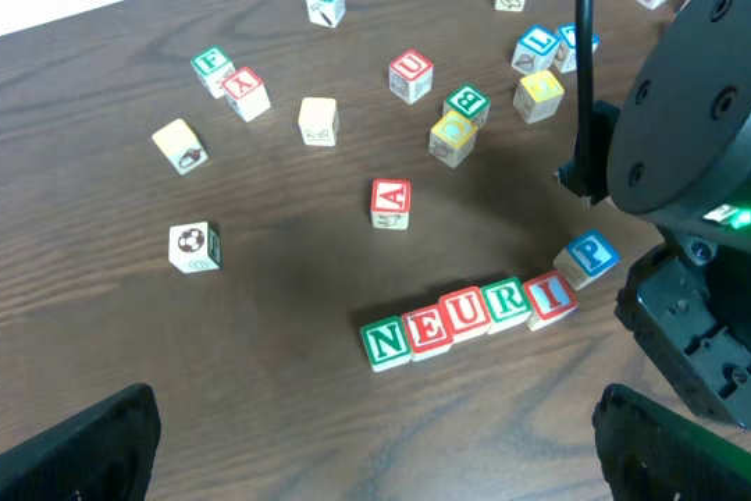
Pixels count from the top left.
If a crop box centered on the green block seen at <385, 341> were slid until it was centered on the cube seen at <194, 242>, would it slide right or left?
left
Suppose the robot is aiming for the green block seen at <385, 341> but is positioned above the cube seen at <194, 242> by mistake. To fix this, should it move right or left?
right
